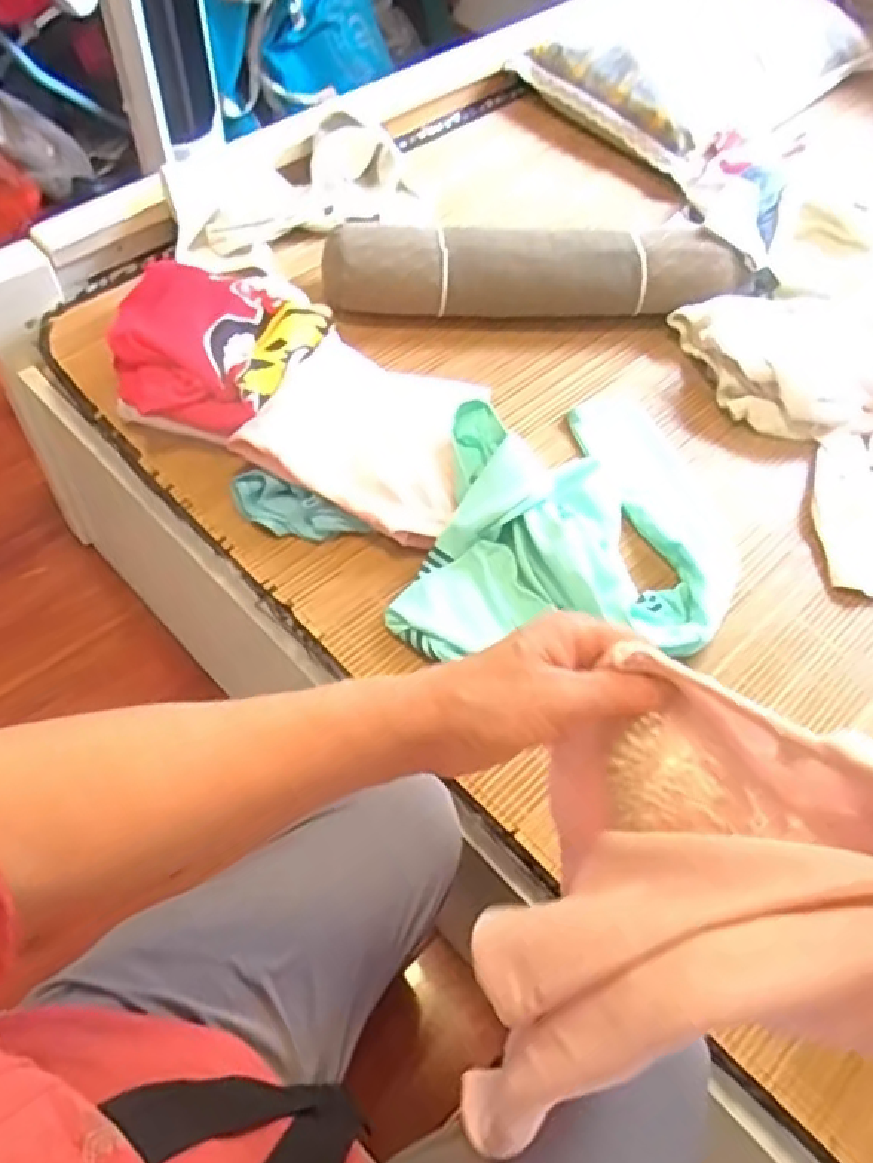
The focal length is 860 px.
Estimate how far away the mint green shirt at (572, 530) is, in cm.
87.2
